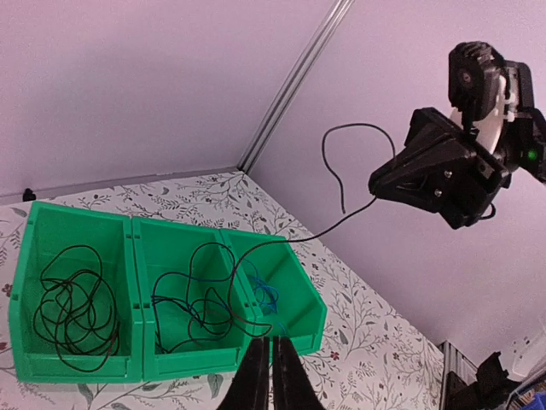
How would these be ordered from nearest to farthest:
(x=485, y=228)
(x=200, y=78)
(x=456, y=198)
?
(x=456, y=198), (x=200, y=78), (x=485, y=228)

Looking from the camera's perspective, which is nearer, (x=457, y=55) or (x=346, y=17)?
(x=457, y=55)

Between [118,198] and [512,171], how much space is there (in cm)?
54.7

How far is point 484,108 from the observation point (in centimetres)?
15.8

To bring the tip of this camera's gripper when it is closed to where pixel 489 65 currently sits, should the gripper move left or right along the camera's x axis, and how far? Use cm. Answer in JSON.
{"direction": "right", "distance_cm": 14.1}

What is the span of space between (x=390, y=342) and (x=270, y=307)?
10.87 inches

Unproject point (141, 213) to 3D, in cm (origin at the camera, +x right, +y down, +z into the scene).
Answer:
(-21.0, 2.1, 44.3)

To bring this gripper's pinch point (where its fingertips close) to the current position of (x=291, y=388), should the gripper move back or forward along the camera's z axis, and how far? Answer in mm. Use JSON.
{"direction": "back", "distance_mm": 31}

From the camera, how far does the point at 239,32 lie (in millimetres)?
475

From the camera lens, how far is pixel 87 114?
1.194 ft

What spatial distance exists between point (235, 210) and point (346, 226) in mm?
286

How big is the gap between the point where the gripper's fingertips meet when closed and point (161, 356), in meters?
0.201

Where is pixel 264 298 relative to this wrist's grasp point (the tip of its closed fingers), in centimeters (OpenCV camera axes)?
(-1.0, 9.9, 34.0)

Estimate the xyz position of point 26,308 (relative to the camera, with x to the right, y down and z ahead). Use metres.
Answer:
(-0.227, 0.100, 0.192)

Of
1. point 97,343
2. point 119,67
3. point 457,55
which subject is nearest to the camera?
point 457,55

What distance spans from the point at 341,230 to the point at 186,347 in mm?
508

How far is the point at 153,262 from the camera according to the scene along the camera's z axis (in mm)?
370

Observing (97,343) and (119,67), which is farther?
(119,67)

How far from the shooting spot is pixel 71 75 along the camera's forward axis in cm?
30.2

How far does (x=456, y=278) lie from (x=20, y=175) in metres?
0.884

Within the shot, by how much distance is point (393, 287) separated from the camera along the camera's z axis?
0.663 meters

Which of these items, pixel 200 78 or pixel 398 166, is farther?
pixel 200 78

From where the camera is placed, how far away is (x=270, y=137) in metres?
0.780

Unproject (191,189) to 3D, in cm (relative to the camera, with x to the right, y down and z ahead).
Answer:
(-16.0, -2.4, 57.5)

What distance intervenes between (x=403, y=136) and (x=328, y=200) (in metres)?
0.244

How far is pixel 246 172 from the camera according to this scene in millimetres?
830

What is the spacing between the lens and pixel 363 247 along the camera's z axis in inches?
27.23
